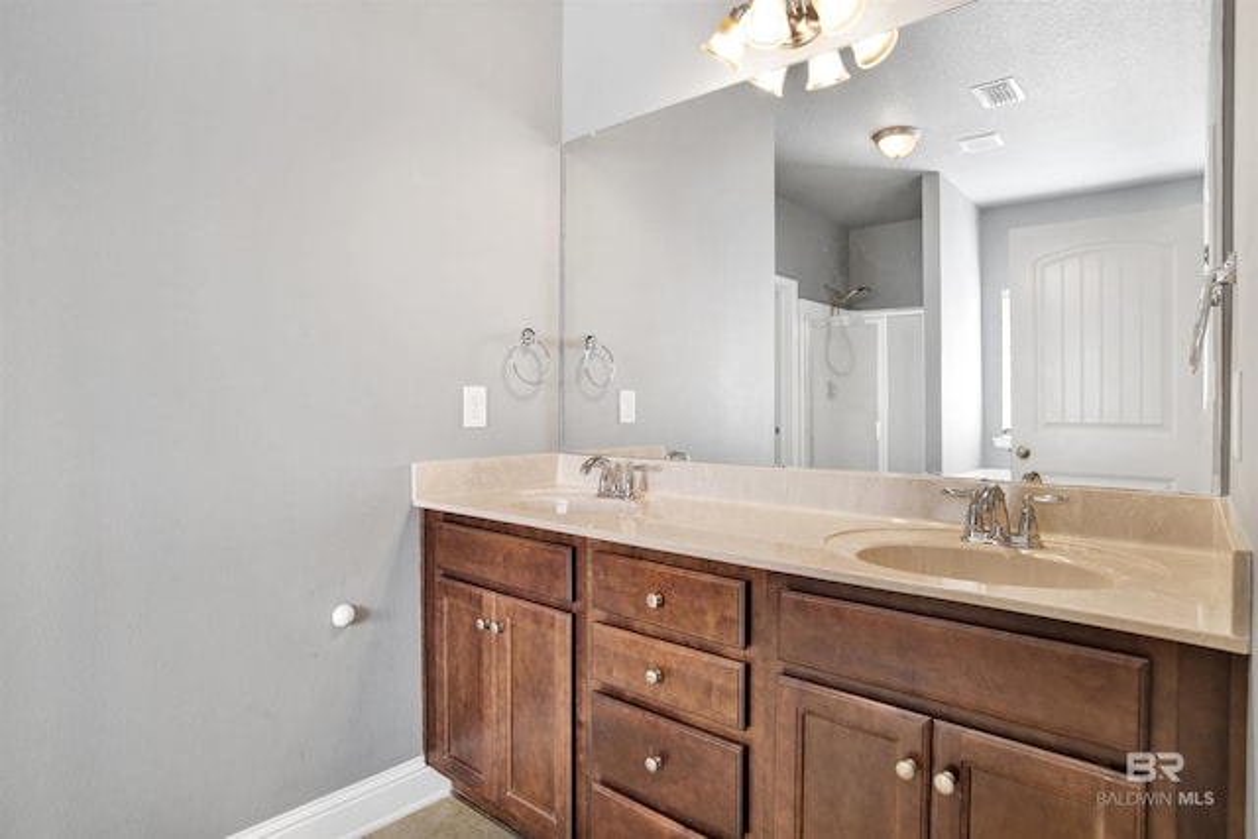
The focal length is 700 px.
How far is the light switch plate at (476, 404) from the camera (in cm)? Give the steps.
Edges: (475, 385), (475, 428)
Physical size ≈ 13.3 cm
Apparent size = 428 - 385 = 43 px
Depth = focal length × physical size / apparent size = 700 × 13.3 / 43 = 216.5 cm
